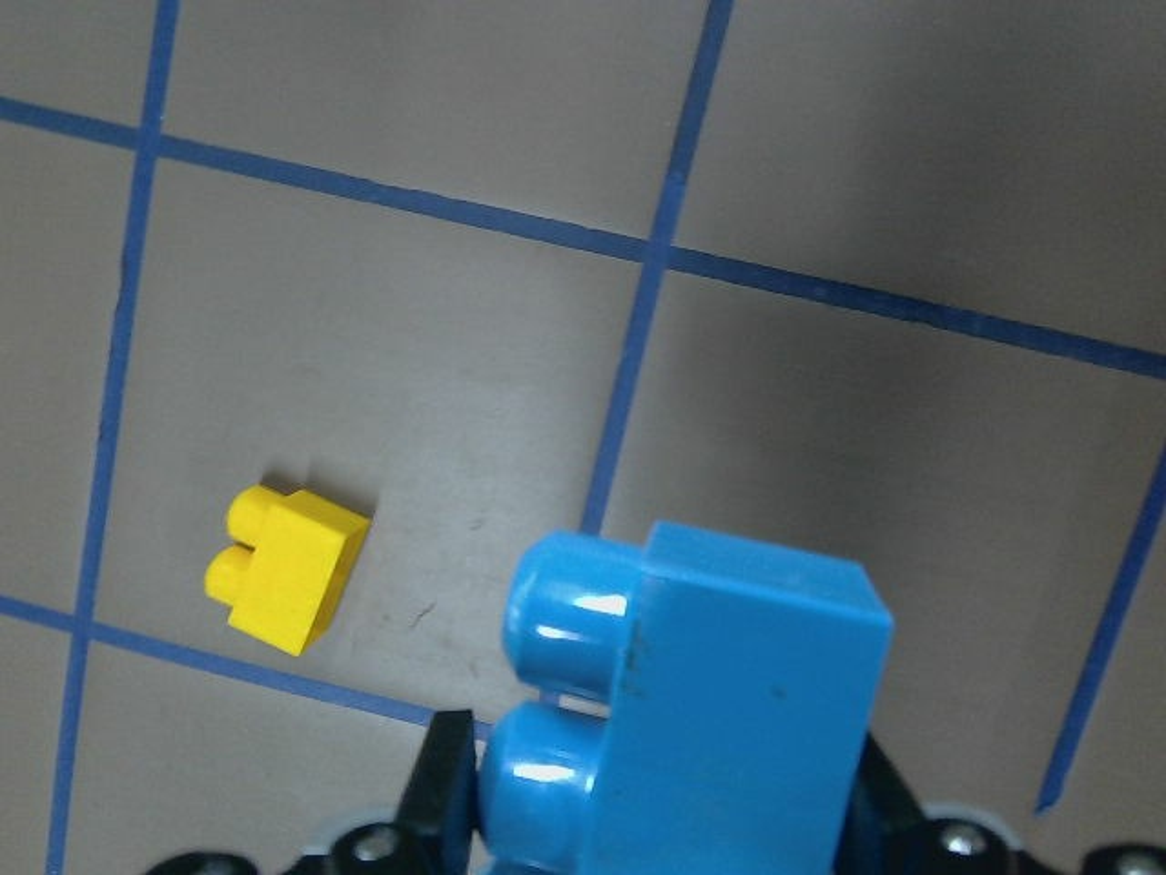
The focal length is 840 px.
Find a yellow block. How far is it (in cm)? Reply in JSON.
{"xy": [281, 578], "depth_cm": 38.4}
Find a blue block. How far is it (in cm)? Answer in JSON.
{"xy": [735, 651], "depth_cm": 11.8}
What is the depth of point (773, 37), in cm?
35.2
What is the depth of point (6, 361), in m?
0.41
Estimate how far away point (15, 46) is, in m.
0.38
